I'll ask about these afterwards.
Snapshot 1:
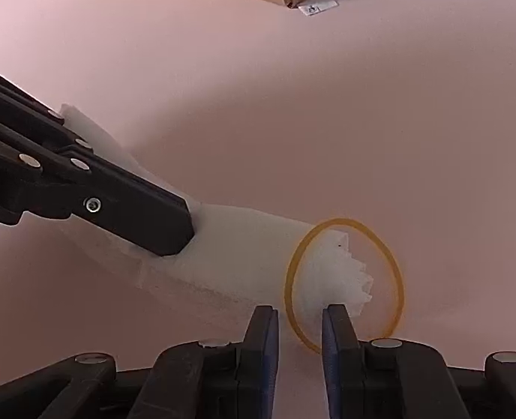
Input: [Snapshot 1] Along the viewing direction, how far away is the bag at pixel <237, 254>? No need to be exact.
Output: 193 millimetres
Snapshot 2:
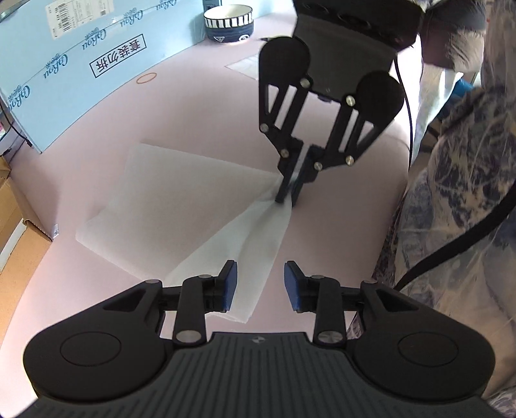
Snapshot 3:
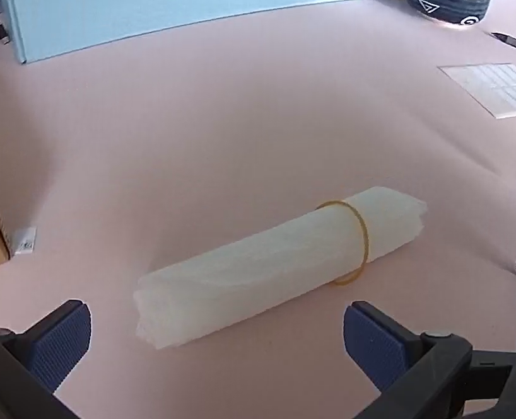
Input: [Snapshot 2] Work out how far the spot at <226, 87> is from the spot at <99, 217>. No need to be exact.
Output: 276 millimetres
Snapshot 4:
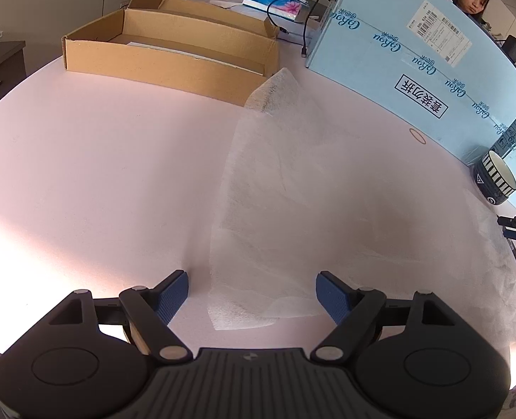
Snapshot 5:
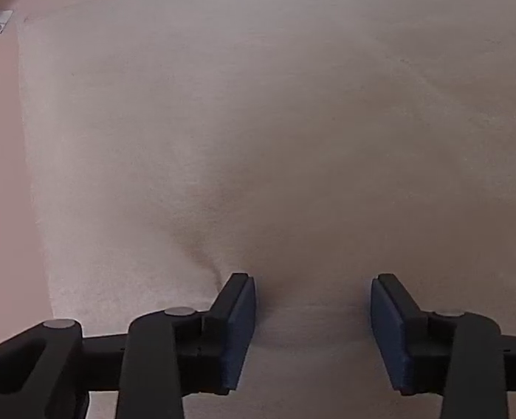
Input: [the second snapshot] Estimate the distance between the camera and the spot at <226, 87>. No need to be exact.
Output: 358 millimetres
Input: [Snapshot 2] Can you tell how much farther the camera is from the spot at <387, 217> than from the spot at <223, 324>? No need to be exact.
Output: 48 millimetres
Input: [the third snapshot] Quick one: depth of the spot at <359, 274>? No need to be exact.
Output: 242 millimetres
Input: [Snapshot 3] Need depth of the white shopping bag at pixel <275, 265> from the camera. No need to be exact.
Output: 215 millimetres
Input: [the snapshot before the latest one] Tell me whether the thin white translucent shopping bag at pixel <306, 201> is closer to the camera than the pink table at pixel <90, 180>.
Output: no
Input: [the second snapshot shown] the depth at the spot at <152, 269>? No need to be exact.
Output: 201 millimetres
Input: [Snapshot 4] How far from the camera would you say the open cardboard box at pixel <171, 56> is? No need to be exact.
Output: 243 millimetres
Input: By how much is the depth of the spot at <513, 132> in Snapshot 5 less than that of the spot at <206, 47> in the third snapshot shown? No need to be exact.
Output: 214 millimetres
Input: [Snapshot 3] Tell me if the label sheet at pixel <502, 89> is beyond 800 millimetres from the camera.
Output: no
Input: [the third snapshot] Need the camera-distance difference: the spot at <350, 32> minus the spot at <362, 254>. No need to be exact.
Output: 229 millimetres
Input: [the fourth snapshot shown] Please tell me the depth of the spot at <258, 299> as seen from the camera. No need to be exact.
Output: 169 millimetres
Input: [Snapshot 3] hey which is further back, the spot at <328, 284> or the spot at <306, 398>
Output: the spot at <328, 284>
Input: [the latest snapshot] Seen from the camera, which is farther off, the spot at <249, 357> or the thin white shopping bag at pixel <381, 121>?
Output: the thin white shopping bag at pixel <381, 121>
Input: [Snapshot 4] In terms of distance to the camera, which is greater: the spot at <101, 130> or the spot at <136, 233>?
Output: the spot at <101, 130>
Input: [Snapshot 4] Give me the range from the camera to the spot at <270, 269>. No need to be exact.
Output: 185 millimetres
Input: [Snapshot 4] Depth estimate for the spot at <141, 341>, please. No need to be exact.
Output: 66 millimetres
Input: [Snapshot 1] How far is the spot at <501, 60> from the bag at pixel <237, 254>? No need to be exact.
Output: 152 millimetres
